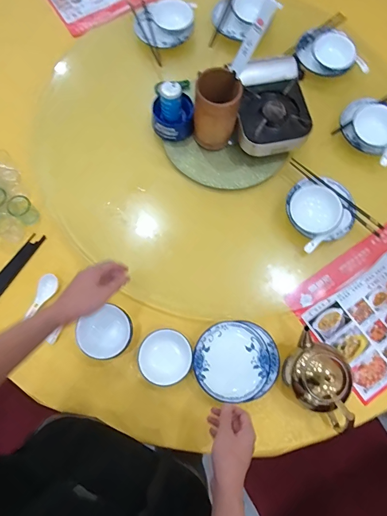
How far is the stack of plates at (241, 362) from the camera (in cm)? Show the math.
Edges: (192, 362), (279, 362)
Physical span ≈ 18.7 cm
Apparent span = 279 − 192 = 87 px
Focal length ≈ 350 px
Depth = focal length × physical span ÷ apparent span = 350 × 18.7 ÷ 87 = 75.2 cm
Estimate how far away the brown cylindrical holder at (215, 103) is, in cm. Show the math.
Edges: (220, 67), (215, 150)
Physical span ≈ 19.6 cm
Apparent span = √((220 − 215)² + (150 − 67)²) = 83 px
Depth = focal length × physical span ÷ apparent span = 350 × 19.6 ÷ 83 = 82.7 cm
